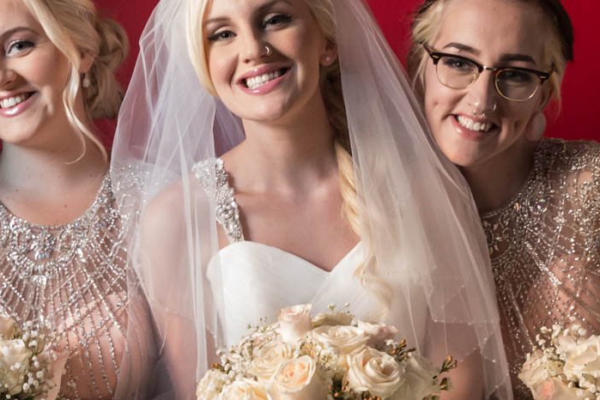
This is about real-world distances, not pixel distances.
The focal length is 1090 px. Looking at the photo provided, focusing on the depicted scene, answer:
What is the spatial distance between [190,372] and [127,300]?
0.28m

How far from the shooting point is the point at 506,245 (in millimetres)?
2760

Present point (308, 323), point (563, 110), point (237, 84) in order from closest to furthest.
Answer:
point (308, 323), point (237, 84), point (563, 110)

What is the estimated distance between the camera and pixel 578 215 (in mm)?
2755

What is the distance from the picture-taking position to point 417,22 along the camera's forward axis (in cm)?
287

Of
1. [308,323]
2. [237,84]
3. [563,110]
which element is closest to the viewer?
[308,323]

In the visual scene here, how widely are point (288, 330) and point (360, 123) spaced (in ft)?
2.48

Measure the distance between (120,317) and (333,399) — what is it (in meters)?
0.89

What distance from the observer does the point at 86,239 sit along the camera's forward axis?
2672 mm

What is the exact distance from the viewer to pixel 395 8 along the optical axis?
372 centimetres

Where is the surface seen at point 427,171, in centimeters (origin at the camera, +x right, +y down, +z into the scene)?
(29, -6, 256)

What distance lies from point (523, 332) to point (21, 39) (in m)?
1.42

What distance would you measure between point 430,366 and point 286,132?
0.83m

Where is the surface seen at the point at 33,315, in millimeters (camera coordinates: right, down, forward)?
(-648, 280, 2611)

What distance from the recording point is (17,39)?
267 cm

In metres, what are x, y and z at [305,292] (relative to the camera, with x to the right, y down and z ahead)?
(0.01, 0.21, 2.53)

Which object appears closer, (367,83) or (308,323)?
(308,323)

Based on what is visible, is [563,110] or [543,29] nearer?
[543,29]

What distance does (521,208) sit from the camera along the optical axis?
9.11ft

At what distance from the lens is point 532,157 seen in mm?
2869

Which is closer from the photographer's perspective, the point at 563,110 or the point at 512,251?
the point at 512,251

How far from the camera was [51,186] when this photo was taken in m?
2.76

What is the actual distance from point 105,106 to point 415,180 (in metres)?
0.87
